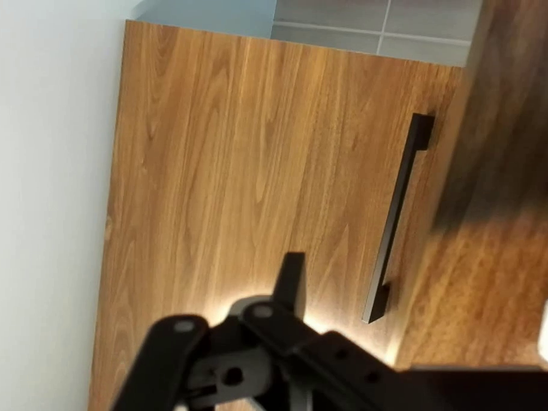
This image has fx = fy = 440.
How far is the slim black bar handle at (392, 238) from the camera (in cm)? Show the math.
True size ≈ 21.8 cm
Edge pixels: (372, 322), (424, 114)
Size in pixels = sqrt((424 - 372)^2 + (322 - 114)^2) = 214 px
Distance from the camera = focal length * true size / size in pixels = 440 * 21.8 / 214 = 44.8 cm
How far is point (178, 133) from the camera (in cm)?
64.3
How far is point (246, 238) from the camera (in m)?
0.584
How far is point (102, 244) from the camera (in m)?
0.769
